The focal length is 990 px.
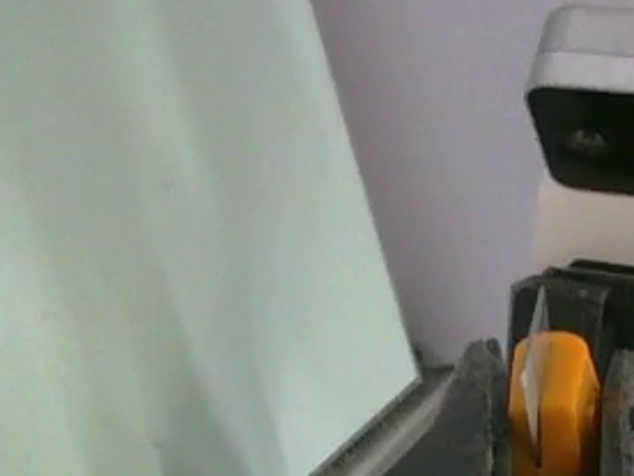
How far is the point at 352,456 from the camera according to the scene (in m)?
0.72

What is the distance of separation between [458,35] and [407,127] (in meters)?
0.09

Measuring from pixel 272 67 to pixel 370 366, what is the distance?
0.23m

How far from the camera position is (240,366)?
0.64 m

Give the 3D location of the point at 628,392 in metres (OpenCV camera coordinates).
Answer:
(0.038, 0.019, 0.116)

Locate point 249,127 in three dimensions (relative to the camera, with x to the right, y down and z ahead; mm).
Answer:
(-41, -73, 691)

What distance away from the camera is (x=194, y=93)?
650 mm

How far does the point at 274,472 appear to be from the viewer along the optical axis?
2.138 feet

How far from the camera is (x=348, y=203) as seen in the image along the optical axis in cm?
77.5

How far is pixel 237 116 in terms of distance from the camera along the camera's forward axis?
2.231 feet

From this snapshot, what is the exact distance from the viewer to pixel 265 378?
2.159ft

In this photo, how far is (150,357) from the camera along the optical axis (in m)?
0.58

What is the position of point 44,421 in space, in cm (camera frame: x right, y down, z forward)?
(-12.5, 8.8, 52.0)

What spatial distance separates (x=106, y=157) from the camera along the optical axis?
58.2 centimetres

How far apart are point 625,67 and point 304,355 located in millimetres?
524

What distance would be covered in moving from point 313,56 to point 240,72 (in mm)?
95
